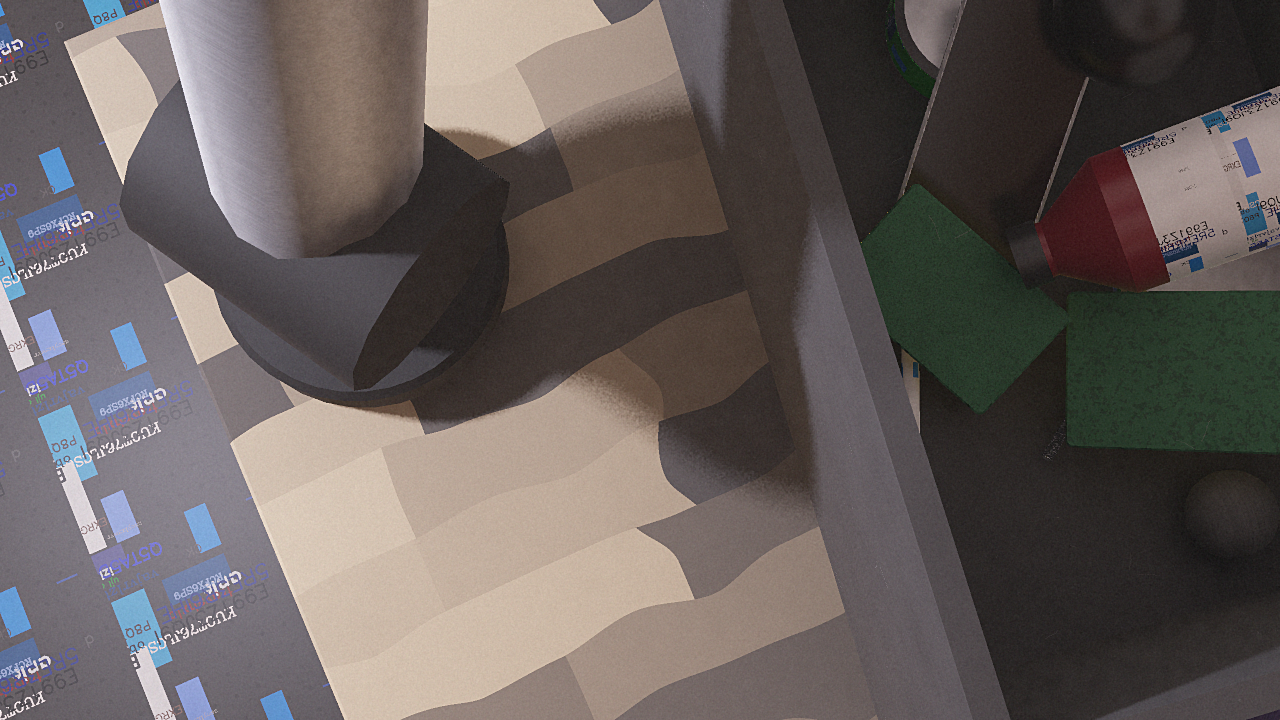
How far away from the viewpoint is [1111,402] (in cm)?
71.3

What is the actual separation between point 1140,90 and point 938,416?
7.96 inches

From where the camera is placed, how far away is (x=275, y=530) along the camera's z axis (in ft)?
2.431

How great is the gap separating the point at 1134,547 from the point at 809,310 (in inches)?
9.87

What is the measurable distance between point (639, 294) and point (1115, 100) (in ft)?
0.873

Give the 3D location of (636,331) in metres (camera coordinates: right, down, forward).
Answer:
(-0.002, -0.014, 0.759)

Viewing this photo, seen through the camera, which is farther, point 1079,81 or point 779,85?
point 1079,81

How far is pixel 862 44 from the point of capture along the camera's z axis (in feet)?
2.560

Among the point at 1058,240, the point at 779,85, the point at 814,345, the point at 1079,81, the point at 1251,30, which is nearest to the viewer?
the point at 779,85

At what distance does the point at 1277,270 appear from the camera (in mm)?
731

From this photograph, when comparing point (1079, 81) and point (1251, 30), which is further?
point (1251, 30)

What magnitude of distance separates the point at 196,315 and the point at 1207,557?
1.696 ft

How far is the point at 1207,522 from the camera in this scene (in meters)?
0.714

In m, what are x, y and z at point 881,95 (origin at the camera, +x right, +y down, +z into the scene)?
(0.124, -0.136, 0.776)

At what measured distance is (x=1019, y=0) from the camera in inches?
28.32

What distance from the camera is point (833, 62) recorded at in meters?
0.778

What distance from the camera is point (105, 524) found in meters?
1.450
